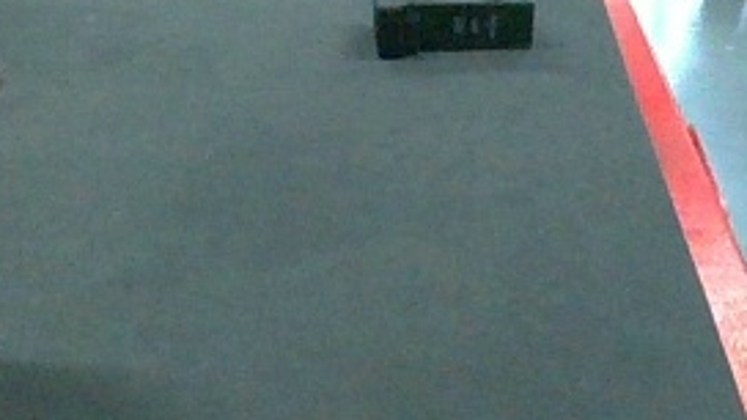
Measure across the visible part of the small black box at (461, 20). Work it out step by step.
Real span ≈ 13.6 cm
Edge pixels: (374, 20), (531, 20)
Span in pixels = 531 − 374 = 157 px
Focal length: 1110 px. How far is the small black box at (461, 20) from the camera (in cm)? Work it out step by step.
Distance = focal length × real span ÷ span in pixels = 1110 × 13.6 ÷ 157 = 96.2 cm
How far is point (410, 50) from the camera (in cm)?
93.9
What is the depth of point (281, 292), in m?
0.585
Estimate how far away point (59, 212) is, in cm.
67.4
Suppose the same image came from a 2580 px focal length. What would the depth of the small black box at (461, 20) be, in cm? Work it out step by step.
Distance = focal length × real span ÷ span in pixels = 2580 × 13.6 ÷ 157 = 223.5 cm
